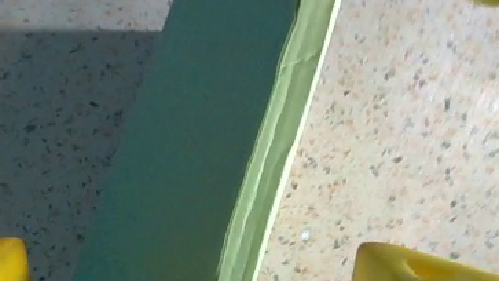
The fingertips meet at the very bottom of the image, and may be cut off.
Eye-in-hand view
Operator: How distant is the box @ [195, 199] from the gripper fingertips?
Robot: 24 mm
